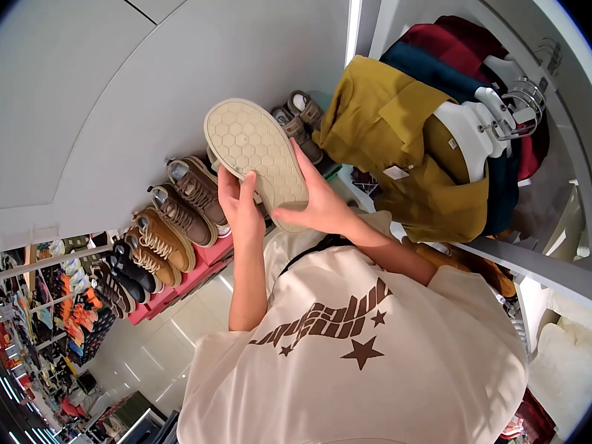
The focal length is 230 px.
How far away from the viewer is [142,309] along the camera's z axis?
0.80m

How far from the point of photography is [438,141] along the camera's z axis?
0.32 m

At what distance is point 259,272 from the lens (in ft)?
1.39

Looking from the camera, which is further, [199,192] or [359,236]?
[199,192]

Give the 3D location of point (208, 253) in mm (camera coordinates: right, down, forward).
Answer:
(-291, 104, 717)

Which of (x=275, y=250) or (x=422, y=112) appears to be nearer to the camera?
(x=422, y=112)

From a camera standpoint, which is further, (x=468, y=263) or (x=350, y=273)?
(x=468, y=263)

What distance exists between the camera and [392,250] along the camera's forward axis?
15.02 inches

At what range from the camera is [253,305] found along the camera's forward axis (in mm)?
421

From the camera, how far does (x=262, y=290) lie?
1.432ft

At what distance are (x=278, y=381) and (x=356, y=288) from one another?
17.3cm

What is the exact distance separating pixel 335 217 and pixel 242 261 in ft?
0.58

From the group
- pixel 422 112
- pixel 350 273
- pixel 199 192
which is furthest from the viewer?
pixel 199 192

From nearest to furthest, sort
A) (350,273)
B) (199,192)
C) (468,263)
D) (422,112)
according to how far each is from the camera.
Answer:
(422,112), (350,273), (199,192), (468,263)

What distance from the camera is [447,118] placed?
23.9 centimetres

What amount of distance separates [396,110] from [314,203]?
209mm

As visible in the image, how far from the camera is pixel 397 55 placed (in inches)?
11.58

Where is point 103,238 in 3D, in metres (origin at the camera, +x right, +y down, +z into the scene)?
(-0.849, 0.069, 0.742)

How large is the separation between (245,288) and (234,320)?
8.8 centimetres

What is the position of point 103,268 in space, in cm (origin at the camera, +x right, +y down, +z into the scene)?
(-85.1, 20.2, 72.8)

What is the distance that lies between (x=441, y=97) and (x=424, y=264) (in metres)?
0.29

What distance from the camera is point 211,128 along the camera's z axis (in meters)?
0.32

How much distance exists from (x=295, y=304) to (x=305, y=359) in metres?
0.13
